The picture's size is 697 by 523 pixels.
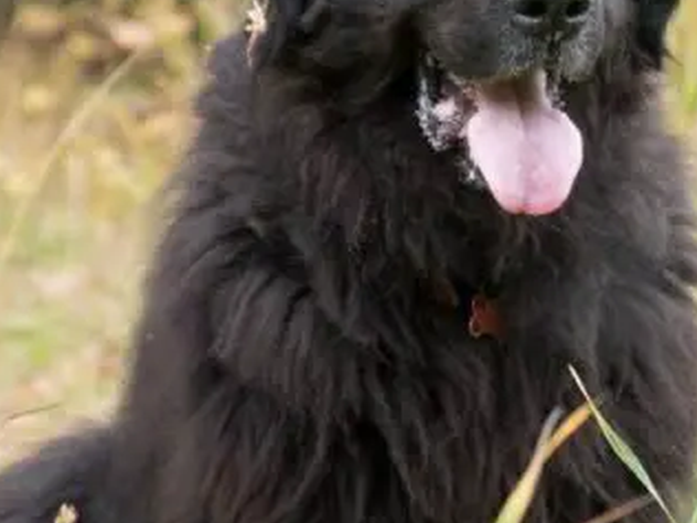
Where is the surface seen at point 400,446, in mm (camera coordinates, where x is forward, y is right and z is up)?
(2966, 76, -269)

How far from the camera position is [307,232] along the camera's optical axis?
10.1ft

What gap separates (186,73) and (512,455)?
5238mm

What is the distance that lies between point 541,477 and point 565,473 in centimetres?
4

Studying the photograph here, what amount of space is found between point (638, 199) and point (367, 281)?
0.46 m

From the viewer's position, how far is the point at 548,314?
3.08 m

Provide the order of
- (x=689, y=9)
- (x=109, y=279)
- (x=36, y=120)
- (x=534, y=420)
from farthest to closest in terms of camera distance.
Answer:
(x=36, y=120)
(x=109, y=279)
(x=689, y=9)
(x=534, y=420)

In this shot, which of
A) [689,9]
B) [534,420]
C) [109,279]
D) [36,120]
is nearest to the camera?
[534,420]

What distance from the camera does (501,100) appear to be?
3.12 meters

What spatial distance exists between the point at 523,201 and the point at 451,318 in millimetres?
230

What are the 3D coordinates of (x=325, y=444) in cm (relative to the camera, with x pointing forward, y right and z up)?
(297, -3, -27)

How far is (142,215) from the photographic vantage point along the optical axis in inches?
309

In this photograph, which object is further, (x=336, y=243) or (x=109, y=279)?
(x=109, y=279)

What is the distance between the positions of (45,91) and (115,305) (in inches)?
83.4

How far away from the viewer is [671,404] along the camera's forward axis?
3.08 meters

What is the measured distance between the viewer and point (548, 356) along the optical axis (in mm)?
3060

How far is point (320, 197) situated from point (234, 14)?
273 cm

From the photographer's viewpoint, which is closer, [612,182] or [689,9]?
[612,182]

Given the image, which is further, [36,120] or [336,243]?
[36,120]

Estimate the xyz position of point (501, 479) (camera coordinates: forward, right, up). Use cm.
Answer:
(297, 22, -32)

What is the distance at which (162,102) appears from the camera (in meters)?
8.20

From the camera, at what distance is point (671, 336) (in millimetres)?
3131

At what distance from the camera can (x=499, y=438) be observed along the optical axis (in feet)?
9.83
